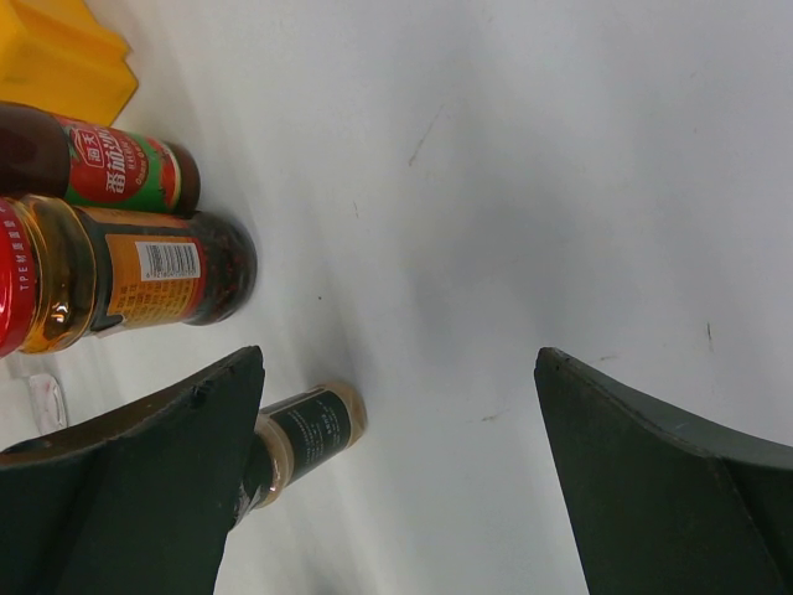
<question>Which way, and how far, should the hand shift sideways to be centered on the sauce bottle located at 83,164?</question>
<answer>Left: 150 mm</answer>
<question>By how much should the gripper move forward to bring its tips level with the sauce bottle located at 83,164?</question>
<answer>113 mm</answer>
